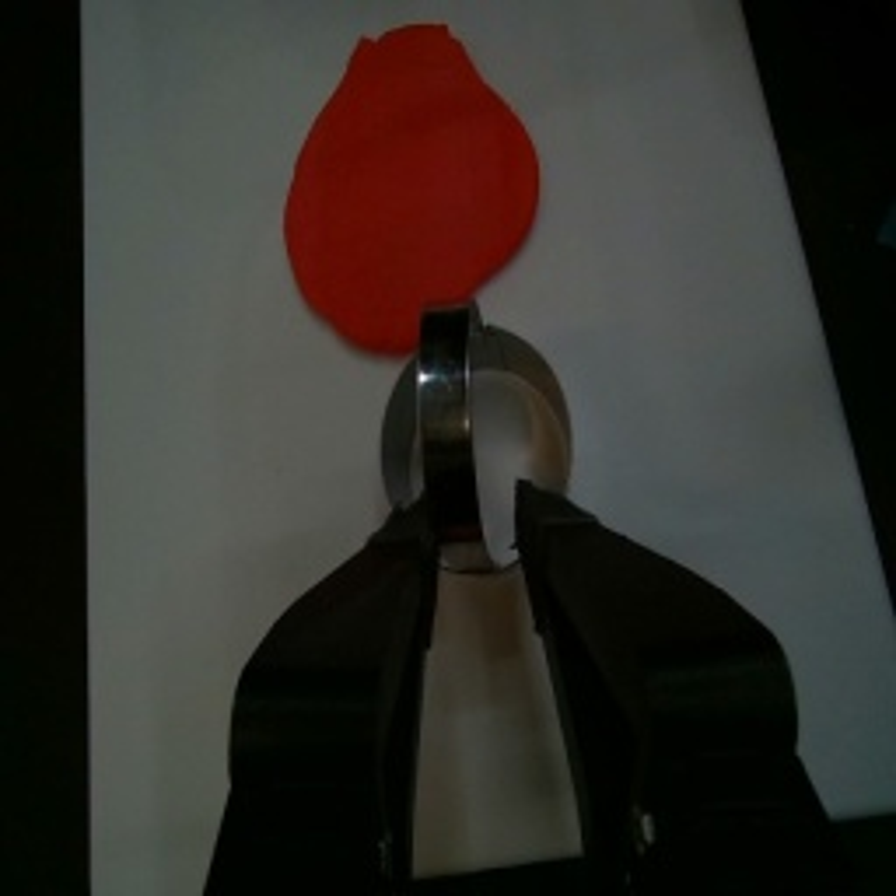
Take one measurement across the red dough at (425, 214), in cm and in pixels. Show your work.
True size: about 8.7 cm
Edge pixels: (324, 112), (487, 276)
Size in pixels = sqrt((487 - 324)^2 + (276 - 112)^2) = 231 px
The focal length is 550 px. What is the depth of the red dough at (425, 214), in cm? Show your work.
Depth = focal length * true size / size in pixels = 550 * 8.7 / 231 = 20.7 cm
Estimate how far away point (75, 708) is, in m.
0.214
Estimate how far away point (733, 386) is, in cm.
18.4
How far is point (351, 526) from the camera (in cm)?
20.3
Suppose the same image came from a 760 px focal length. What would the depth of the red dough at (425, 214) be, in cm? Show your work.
Depth = focal length * true size / size in pixels = 760 * 8.7 / 231 = 28.6 cm
